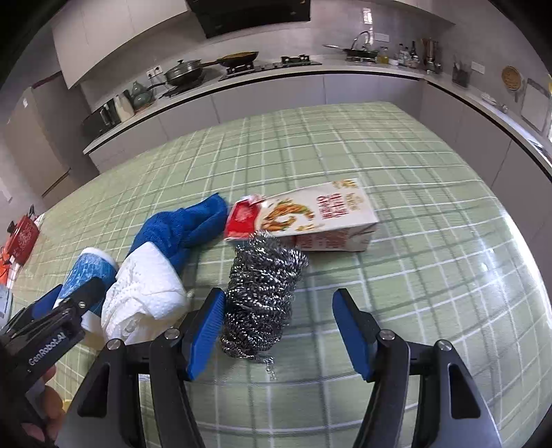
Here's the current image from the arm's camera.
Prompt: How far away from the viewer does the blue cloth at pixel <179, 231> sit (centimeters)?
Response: I'd say 15.5 centimeters.

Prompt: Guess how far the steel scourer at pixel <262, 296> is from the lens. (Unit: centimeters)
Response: It's about 10.7 centimeters away.

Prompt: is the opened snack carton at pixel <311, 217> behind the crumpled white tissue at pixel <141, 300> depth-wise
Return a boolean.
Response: True

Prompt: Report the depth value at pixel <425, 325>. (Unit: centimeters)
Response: 10.6 centimeters or so.

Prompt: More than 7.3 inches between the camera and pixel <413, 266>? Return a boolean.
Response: False

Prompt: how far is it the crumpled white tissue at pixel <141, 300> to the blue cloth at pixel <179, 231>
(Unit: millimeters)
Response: approx 74 millimeters

